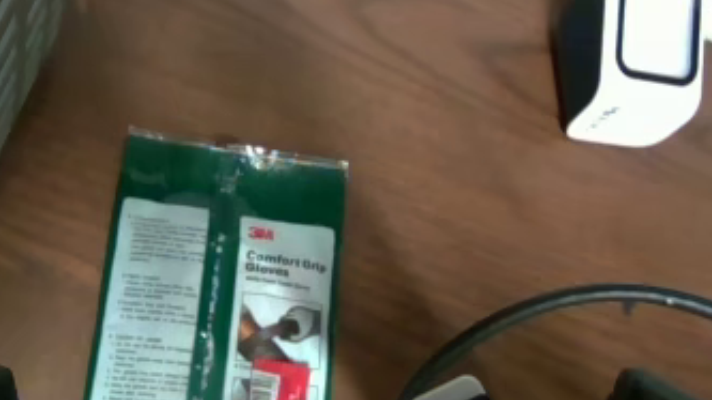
Q: Estimate the true distance between the spot at pixel (238,11) and the spot at pixel (687,110). Answer in cm. Round it. Write numbers in words.
A: Thirty-three centimetres
Q: What's the z-distance of the spot at pixel (52,22) from the camera? Answer in cm. Round it. Write numbers in words.
A: Thirty-six centimetres
Q: How far does the spot at pixel (287,283) lie from the point of view of this shot? Answer in cm. Round it. Write numbers in words.
A: Forty-two centimetres
